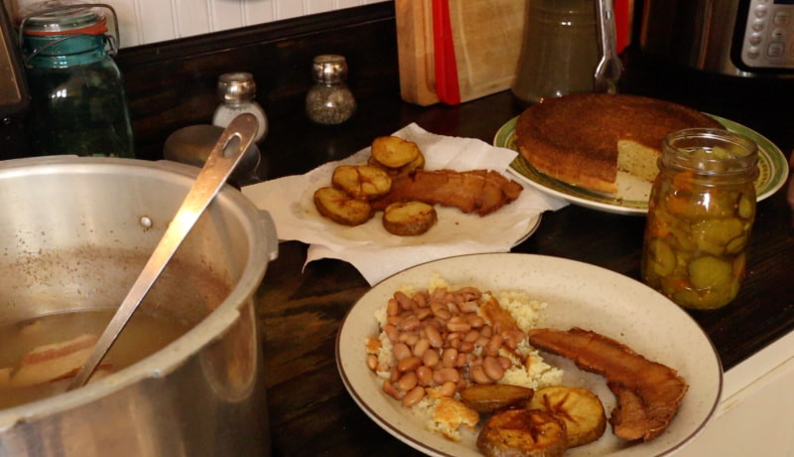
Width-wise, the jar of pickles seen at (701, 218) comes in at 0.077 m.
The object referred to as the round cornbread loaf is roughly 0.189 m long.
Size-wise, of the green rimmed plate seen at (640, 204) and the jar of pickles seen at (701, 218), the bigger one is the green rimmed plate.
